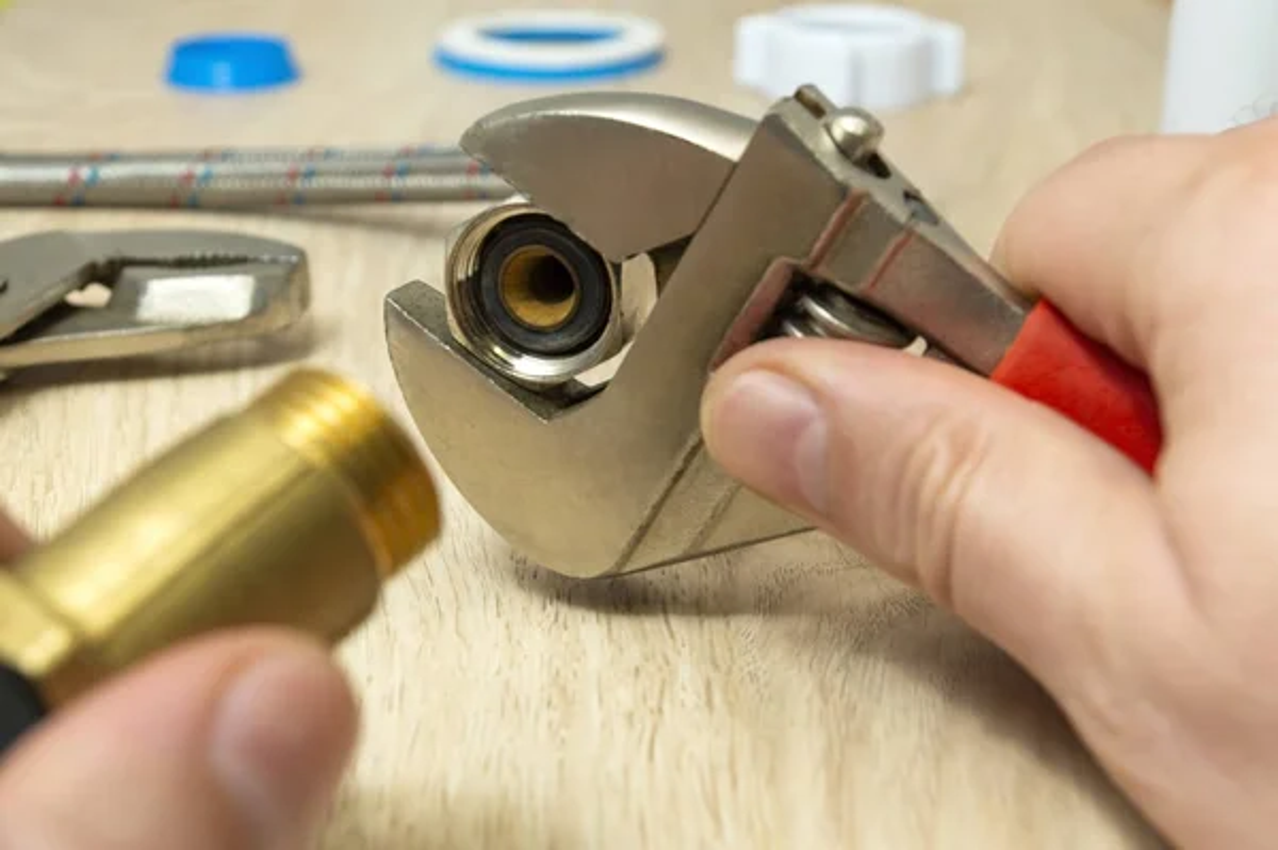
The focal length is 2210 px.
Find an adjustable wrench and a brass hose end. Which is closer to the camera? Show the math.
Adjustable wrench: pixel (712, 299), depth ≈ 27.4 cm
Brass hose end: pixel (358, 459), depth ≈ 22.2 cm
Depths: 22.2 < 27.4
Answer: brass hose end
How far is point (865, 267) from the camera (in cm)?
26.5
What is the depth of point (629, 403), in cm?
28.3
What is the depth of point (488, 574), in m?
0.310
